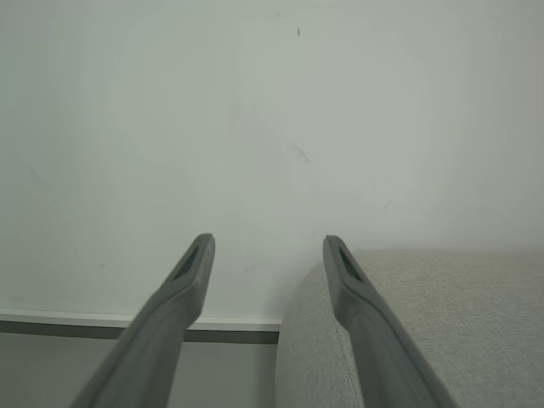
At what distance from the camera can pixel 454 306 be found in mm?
260

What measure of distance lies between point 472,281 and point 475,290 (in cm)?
1.7

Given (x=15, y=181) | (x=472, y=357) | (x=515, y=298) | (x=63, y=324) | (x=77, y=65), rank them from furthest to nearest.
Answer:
(x=63, y=324)
(x=15, y=181)
(x=77, y=65)
(x=515, y=298)
(x=472, y=357)

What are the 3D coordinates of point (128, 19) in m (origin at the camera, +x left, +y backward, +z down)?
(0.189, -0.374, -0.241)

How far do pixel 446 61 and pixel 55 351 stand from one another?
34.67 inches

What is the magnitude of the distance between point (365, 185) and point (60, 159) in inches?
19.73

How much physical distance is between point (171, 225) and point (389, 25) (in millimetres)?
454

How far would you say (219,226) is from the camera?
50.4 centimetres

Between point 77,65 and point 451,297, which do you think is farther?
point 77,65

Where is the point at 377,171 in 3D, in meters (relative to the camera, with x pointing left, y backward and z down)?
(-0.175, -0.471, -0.053)

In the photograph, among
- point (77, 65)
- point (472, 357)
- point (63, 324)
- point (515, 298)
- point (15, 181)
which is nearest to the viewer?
point (472, 357)

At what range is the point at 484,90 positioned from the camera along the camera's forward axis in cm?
41.7

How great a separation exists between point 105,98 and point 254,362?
0.558m

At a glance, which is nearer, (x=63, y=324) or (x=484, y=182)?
(x=484, y=182)

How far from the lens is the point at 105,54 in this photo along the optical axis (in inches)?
15.31

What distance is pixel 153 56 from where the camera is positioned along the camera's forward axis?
39.3 cm

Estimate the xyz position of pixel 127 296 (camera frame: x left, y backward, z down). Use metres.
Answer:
(0.305, -0.566, 0.193)

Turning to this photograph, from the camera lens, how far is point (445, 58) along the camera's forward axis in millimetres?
401

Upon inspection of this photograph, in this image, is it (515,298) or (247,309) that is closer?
(515,298)

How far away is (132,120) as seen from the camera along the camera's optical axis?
1.397 feet

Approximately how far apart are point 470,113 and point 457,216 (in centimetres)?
18.3

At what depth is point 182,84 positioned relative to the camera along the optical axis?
408mm

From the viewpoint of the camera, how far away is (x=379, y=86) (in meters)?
0.416
